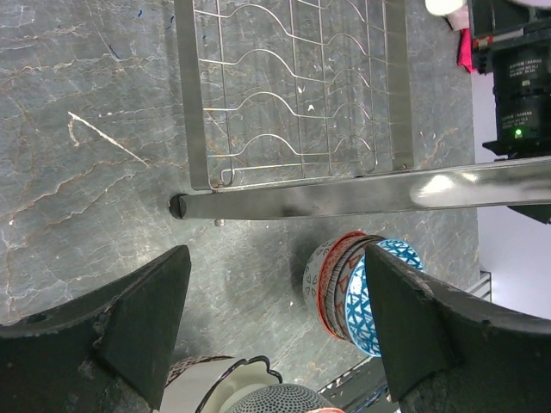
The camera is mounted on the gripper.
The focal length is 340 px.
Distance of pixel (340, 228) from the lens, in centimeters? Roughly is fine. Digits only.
44
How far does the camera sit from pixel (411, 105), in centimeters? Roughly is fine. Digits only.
56
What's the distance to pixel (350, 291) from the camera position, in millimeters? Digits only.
309
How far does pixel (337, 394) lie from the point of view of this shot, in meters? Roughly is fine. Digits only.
0.44
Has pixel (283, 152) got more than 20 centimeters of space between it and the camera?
yes
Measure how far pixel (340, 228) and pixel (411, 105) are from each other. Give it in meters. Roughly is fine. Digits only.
0.27
